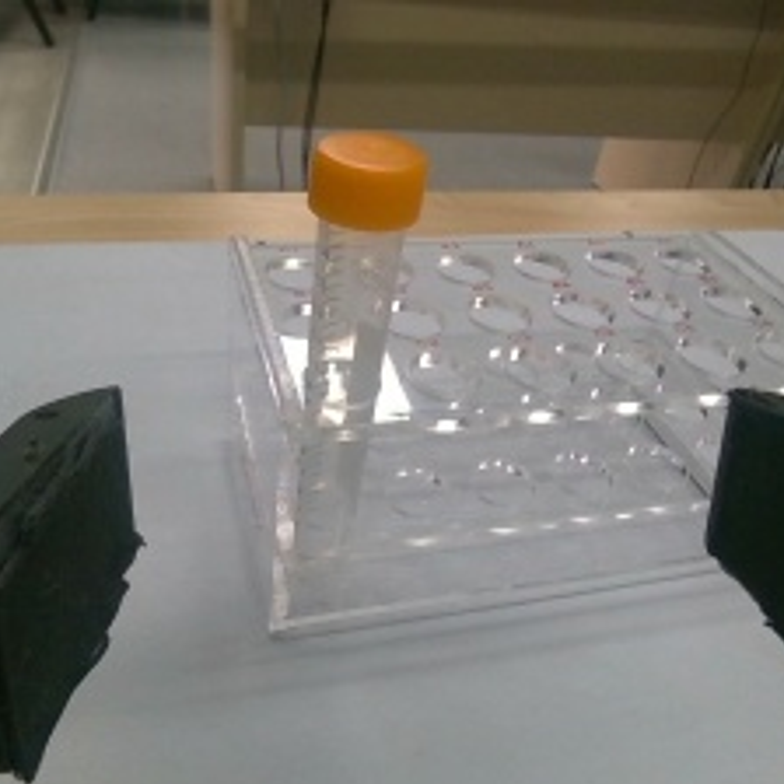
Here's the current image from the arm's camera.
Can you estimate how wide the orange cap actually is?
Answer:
Approximately 2.0 centimetres.
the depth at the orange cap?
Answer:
Approximately 13.0 centimetres.
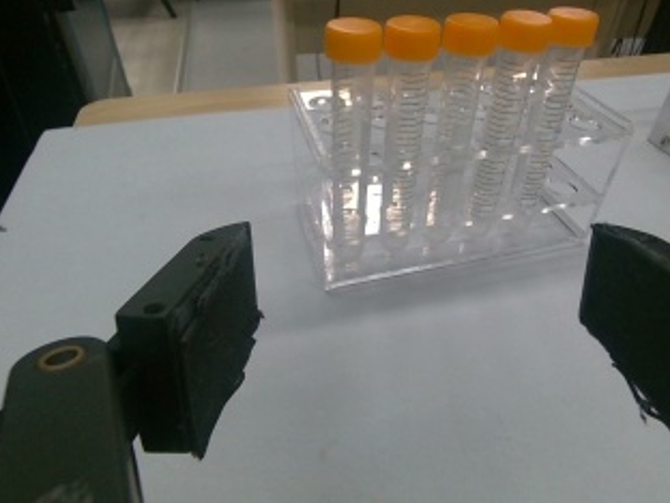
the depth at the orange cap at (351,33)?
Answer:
Approximately 16.2 centimetres.
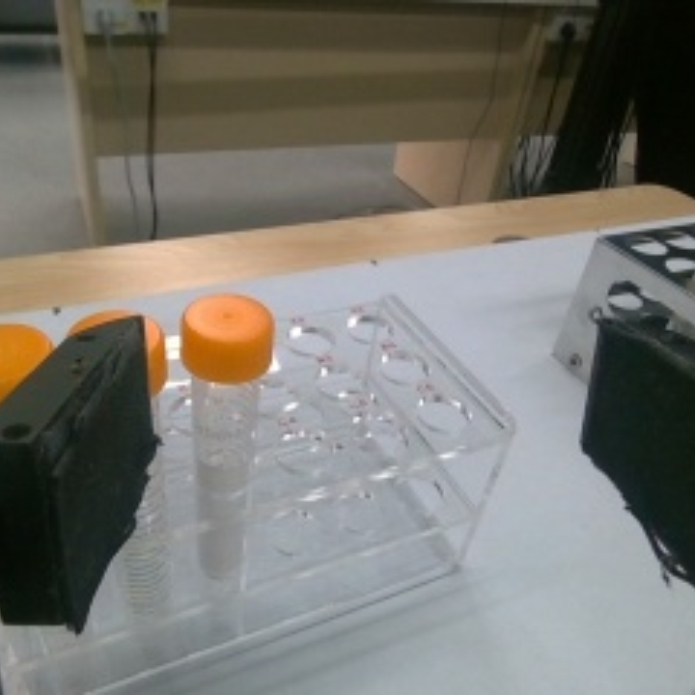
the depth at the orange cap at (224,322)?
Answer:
Approximately 13.9 centimetres.
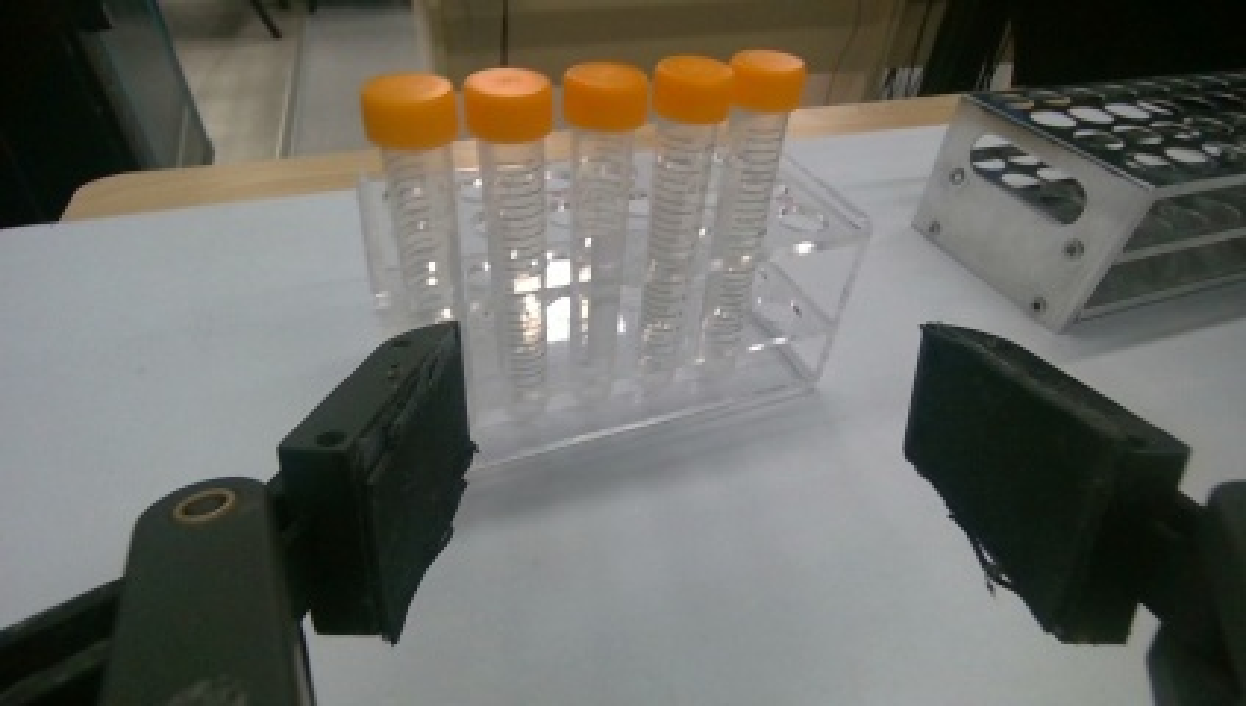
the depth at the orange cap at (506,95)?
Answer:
Approximately 14.2 centimetres.
